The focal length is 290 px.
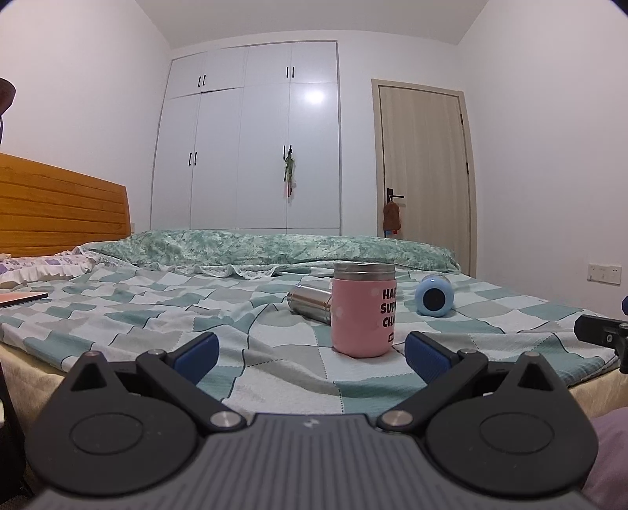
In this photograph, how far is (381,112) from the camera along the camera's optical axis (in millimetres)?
2238

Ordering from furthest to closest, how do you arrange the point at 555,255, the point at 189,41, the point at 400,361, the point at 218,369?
the point at 189,41 → the point at 555,255 → the point at 400,361 → the point at 218,369

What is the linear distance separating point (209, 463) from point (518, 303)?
0.639m

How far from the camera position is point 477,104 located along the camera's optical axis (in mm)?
2041

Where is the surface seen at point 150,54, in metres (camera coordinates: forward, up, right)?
(1.888, 1.922, -1.509)

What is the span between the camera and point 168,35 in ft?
6.577

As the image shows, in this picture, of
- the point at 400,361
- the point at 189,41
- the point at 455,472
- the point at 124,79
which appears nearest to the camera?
the point at 455,472

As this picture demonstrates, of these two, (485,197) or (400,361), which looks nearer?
(400,361)

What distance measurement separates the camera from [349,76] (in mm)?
2227

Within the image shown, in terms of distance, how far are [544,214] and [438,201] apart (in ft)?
3.210

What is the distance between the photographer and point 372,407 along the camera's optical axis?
0.722 feet

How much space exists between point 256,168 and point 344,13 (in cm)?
171.1

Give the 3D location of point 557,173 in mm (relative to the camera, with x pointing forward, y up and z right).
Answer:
(1228, 524, 1452)

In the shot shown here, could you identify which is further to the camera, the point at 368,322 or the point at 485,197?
the point at 485,197

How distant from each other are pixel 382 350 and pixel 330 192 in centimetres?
205.6

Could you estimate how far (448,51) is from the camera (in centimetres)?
216.5

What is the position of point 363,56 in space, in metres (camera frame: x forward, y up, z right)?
(2.211, 1.904, 0.469)

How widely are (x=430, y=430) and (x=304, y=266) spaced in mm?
1044

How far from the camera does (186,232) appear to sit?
1355mm

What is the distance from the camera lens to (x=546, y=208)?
4.525 feet

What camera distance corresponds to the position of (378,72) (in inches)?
87.23

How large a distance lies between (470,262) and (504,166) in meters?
0.873

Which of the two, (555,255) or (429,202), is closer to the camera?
(555,255)
